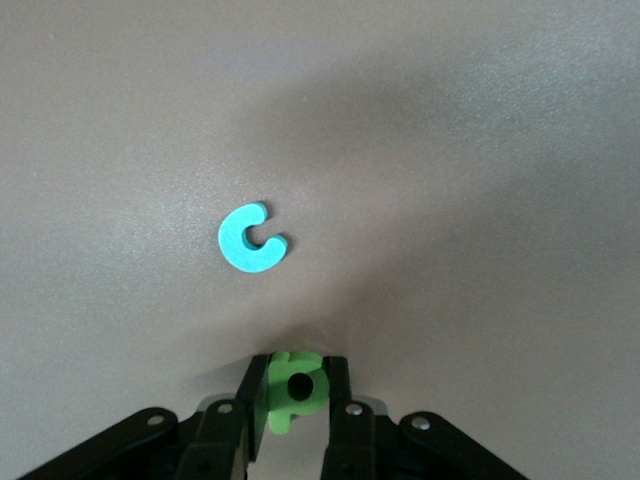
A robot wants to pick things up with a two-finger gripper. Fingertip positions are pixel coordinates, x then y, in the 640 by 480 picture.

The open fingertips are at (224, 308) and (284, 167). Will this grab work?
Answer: No

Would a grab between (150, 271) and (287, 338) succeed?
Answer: No

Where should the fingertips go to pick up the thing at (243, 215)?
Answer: [[183, 202], [321, 277]]

